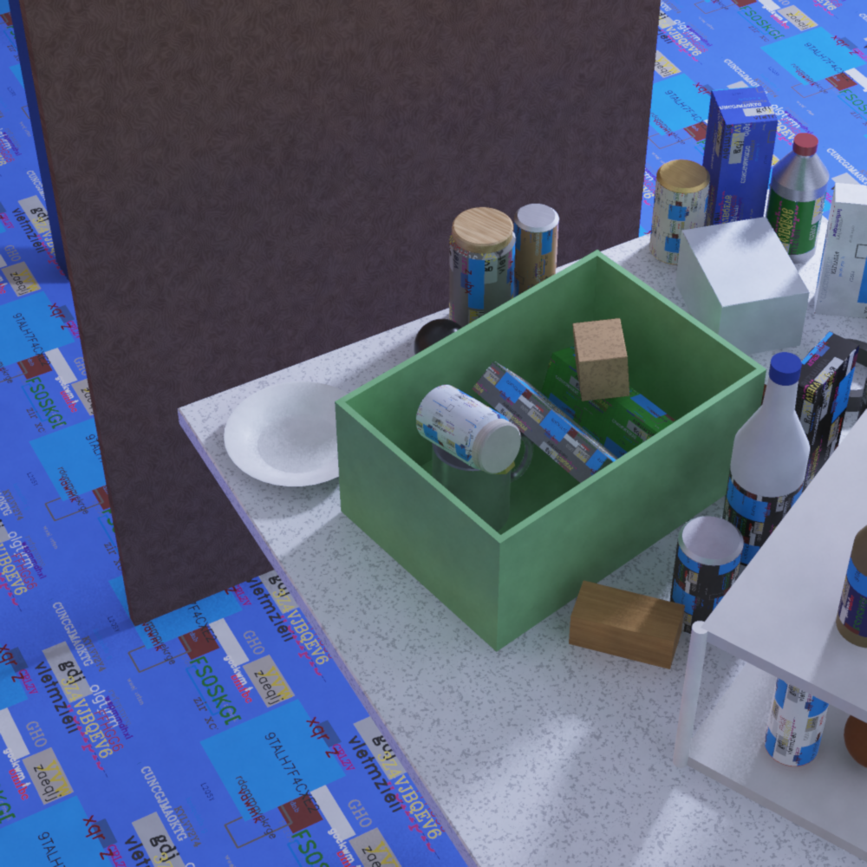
The box at pixel 543,422 to the plate at pixel 286,433, how far? -> around 0.33m
What depth does the camera see the box at pixel 543,422 at? -> around 2.06m
What's the camera's distance to the jar at pixel 468,429? -> around 1.98m
depth check: the plate at pixel 286,433 vs the spot at pixel 48,741, which is farther -> the spot at pixel 48,741
